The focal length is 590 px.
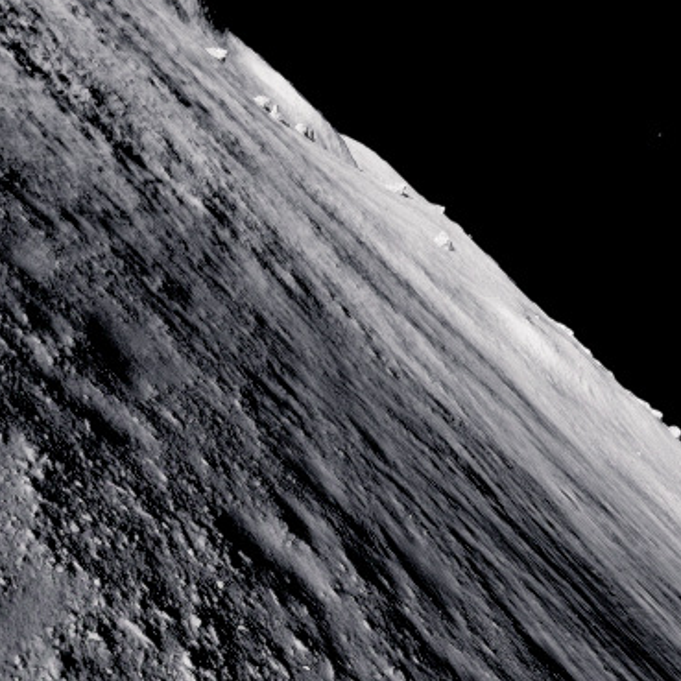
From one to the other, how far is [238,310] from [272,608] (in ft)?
26.8

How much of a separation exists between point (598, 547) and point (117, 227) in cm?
2072

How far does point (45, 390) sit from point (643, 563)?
100 ft

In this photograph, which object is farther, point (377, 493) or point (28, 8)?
point (28, 8)

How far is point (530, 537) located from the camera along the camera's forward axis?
14459mm

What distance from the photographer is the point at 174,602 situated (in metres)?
3.58

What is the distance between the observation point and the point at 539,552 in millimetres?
13690

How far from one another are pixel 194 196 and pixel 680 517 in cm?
6141

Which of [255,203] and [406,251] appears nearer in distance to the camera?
[255,203]

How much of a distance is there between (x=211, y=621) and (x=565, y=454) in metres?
40.4

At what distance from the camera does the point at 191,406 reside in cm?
613

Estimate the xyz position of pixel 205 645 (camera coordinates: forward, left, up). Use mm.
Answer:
(3480, 731, -1652)

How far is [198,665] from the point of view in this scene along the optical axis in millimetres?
3317

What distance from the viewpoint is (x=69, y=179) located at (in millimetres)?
10698

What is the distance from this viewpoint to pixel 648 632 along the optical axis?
15.6m

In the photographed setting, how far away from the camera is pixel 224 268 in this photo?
46.9 ft

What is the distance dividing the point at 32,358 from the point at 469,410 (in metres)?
23.3

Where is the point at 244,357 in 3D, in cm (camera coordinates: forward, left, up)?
(931, 147, -21)

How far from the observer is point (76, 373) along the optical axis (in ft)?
16.3

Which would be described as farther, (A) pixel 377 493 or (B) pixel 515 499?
(B) pixel 515 499

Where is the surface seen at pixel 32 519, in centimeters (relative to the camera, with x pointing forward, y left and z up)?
(330, 161, -92)

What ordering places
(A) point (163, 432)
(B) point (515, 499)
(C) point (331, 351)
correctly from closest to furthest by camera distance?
(A) point (163, 432) → (C) point (331, 351) → (B) point (515, 499)

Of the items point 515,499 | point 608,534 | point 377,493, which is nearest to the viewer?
point 377,493
